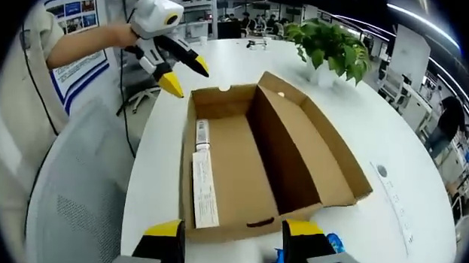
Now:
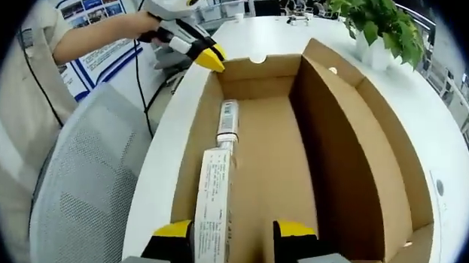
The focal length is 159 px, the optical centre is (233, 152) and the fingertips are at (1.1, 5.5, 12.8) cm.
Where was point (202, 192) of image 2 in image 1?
[196, 178]
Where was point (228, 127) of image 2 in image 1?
[203, 138]
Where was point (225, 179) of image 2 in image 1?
[209, 170]
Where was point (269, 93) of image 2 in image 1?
[231, 113]
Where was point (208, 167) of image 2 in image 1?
[197, 162]
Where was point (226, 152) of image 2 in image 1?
[207, 154]
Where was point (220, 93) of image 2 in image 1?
[195, 114]
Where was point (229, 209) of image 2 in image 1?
[214, 188]
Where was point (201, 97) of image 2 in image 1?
[187, 115]
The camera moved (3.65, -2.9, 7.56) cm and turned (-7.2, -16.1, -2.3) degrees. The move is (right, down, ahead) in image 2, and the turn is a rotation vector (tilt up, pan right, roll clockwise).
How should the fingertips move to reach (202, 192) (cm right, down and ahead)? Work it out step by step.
Match in image 1: (196, 178)
Lens distortion: small
Corrected for the turn = (196, 178) rotated by (7.2, 16.1, 2.3) degrees = (241, 157)
Shift in x = 241 - 202 = 39 px
Pixels from centre = 241 - 233 = 8 px
Depth = (focal length * move right - pixels from centre * move ahead) / shift = (159 * 3.65 - 8 * 7.56) / 39 = (580.35 - 60.48) / 39 = 519.87 / 39 = 13.3 cm
Right of the camera ≈ -2.7 cm
Down from the camera ≈ 3.5 cm
Offset = (right, down, depth) - fingertips = (-2.7, 3.5, 13.3) - (1.1, 5.5, 12.8) = (-3.8, -2.0, 0.5) cm
Would closing now pinch that exact spot? no
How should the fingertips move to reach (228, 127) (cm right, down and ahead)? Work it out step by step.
Match in image 1: (203, 138)
Lens distortion: small
Corrected for the turn = (203, 138) rotated by (7.2, 16.1, 2.3) degrees = (249, 117)
Shift in x = 249 - 228 = 21 px
Pixels from centre = 249 - 233 = 16 px
Depth = (focal length * move right - pixels from centre * move ahead) / shift = (159 * 3.65 - 16 * 7.56) / 21 = (580.35 - 120.96) / 21 = 459.39 / 21 = 21.9 cm
Right of the camera = (x - centre x) * depth / focal length = (228 - 233) * 21.9 / 159 = -0.7 cm
Down from the camera = (y - centre y) * depth / focal length = (127 - 152) * 21.9 / 159 = -3.4 cm
Offset = (right, down, depth) - fingertips = (-0.7, -3.4, 21.9) - (1.1, 5.5, 12.8) = (-1.8, -8.9, 9.1) cm
Would closing now pinch that exact spot? no
